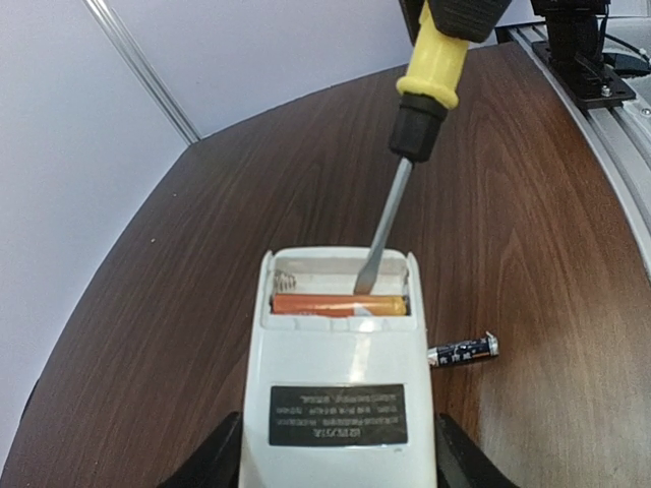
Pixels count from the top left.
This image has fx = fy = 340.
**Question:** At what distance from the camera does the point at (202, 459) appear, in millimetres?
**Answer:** That's 66 millimetres.

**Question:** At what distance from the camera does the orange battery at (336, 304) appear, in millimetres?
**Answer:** That's 108 millimetres.

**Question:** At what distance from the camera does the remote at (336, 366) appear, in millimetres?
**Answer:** That's 93 millimetres.

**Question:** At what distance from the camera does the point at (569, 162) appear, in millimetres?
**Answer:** That's 222 millimetres.

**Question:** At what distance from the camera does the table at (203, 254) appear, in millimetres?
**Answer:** That's 361 millimetres.

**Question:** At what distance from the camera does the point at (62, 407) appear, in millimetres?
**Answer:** That's 303 millimetres.

